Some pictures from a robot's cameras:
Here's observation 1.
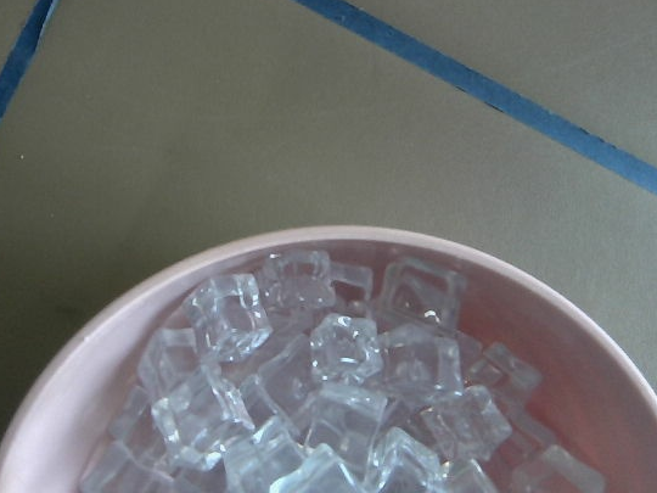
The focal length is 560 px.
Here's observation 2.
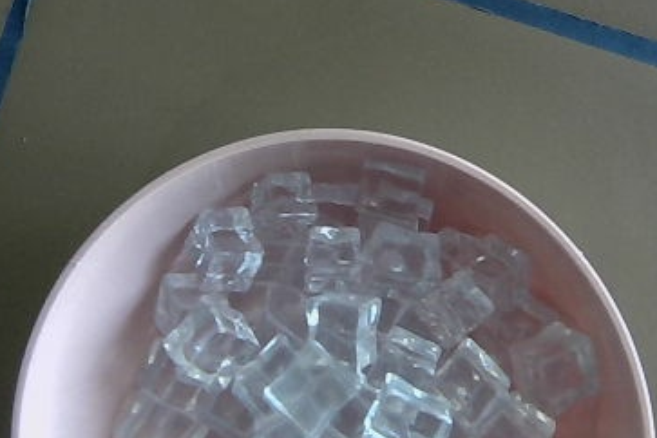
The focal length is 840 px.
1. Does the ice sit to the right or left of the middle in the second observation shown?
right
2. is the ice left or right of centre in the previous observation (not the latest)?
left
